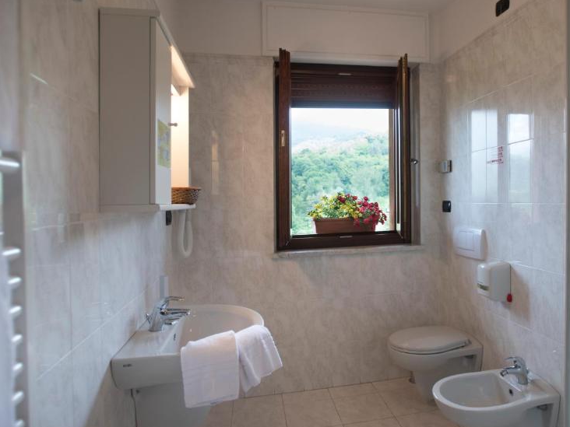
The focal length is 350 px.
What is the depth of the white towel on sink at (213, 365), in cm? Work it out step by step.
Opposite edges: (210, 336), (210, 405)
Real span: about 23.0 cm
Span in the image = 405 - 336 = 69 px
Distance from the camera = focal length * real span / span in the image = 350 * 23.0 / 69 = 116.7 cm
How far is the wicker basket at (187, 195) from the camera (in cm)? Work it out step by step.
Opposite edges: (171, 195), (199, 195)
Real span: about 13.3 cm
Span in the image = 199 - 171 = 28 px
Distance from the camera = focal length * real span / span in the image = 350 * 13.3 / 28 = 166.2 cm
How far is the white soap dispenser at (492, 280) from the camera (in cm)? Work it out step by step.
Opposite edges: (494, 261), (494, 301)
Real span: about 22.3 cm
Span in the image = 301 - 261 = 40 px
Distance from the camera = focal length * real span / span in the image = 350 * 22.3 / 40 = 195.1 cm
